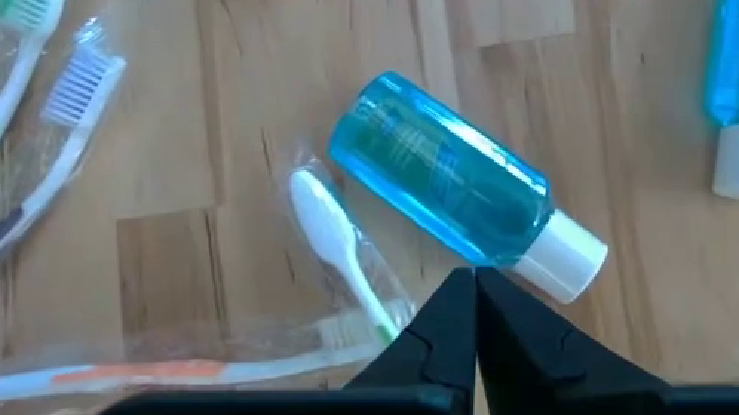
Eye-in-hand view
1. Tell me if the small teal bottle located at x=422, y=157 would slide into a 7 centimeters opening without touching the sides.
Yes
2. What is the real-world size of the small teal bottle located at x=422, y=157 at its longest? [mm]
About 90 millimeters.
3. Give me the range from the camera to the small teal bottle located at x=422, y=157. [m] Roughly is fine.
0.15 meters from the camera.
